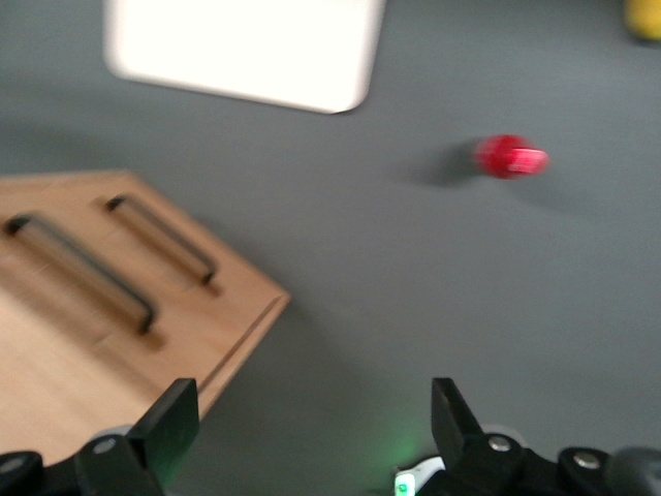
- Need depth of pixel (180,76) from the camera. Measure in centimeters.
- Somewhere near 59.1 cm.
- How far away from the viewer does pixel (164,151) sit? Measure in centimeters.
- Looks like 62.6 cm.
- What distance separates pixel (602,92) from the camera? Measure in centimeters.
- 51.6 cm from the camera.
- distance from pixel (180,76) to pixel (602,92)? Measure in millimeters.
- My estimate is 589 mm.
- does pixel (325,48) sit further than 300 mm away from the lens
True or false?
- True
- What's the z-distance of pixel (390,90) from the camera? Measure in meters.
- I'd estimate 0.552 m.
